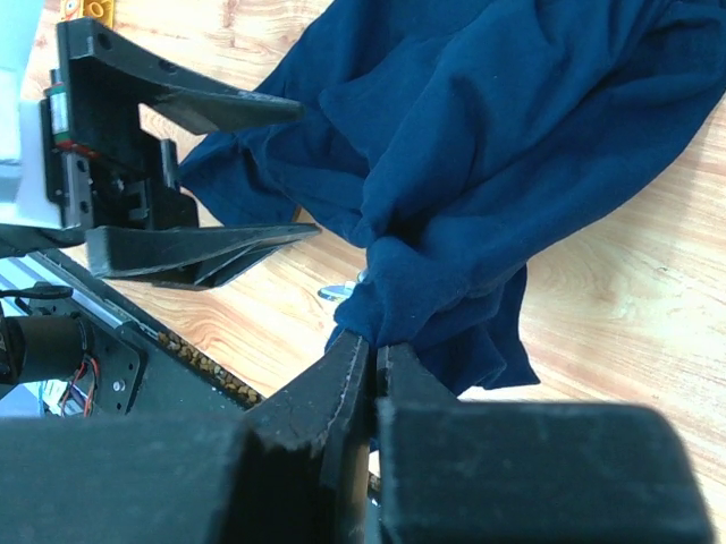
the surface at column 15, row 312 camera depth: 547 mm
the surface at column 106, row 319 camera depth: 494 mm
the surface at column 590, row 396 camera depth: 264 mm
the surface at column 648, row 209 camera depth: 254 mm
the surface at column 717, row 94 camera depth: 233 mm
